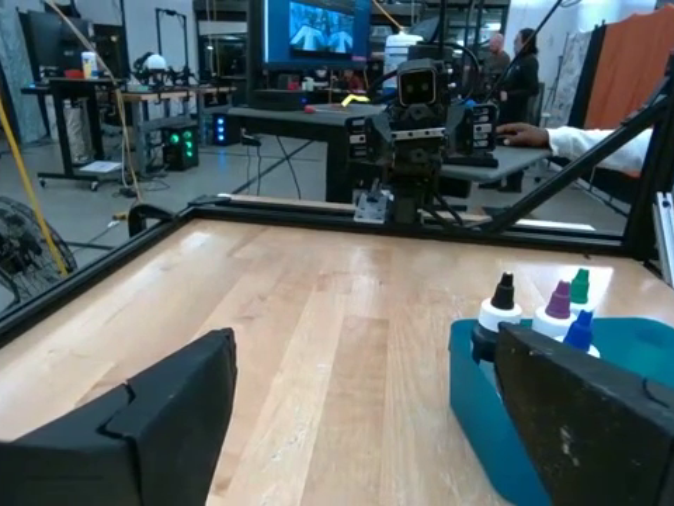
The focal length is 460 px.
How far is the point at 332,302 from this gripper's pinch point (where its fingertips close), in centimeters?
41.3

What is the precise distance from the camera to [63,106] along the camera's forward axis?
407.4 centimetres

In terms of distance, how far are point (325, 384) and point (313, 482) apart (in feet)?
0.313

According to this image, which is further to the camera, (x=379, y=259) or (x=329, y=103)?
(x=329, y=103)

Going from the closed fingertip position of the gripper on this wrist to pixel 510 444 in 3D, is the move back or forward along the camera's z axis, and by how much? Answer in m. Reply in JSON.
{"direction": "forward", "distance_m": 0.163}

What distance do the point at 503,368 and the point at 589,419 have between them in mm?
28

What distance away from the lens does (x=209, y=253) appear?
0.641 metres

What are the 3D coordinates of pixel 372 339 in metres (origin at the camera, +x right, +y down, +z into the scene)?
(0.035, 0.086, 0.451)

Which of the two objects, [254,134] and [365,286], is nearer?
[365,286]

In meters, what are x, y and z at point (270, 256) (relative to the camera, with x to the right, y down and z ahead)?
(-0.096, 0.005, 0.648)

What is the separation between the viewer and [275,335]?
1.474 feet

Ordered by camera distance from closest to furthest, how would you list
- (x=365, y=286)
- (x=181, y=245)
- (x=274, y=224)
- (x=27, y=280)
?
(x=365, y=286), (x=181, y=245), (x=274, y=224), (x=27, y=280)

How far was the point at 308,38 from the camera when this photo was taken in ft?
4.308

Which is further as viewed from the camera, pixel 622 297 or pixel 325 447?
pixel 622 297

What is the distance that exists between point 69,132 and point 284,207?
14.002 feet

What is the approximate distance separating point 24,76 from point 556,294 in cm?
518.6

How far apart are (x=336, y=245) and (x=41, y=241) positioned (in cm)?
174.1

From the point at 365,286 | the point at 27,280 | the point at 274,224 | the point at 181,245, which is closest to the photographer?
the point at 365,286

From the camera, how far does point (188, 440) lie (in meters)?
0.076

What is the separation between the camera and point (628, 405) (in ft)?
0.216

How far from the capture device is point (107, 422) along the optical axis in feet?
0.199

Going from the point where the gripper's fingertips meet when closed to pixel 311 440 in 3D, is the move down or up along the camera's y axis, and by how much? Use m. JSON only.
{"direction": "down", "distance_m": 0.108}

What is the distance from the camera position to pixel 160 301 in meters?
0.501

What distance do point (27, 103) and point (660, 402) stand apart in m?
5.481

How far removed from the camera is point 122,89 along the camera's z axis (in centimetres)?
396.5

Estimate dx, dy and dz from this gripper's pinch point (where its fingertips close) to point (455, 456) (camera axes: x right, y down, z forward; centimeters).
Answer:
(7.3, 11.5, 19.5)

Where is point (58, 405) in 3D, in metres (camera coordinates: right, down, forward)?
(-0.209, 0.115, 0.329)
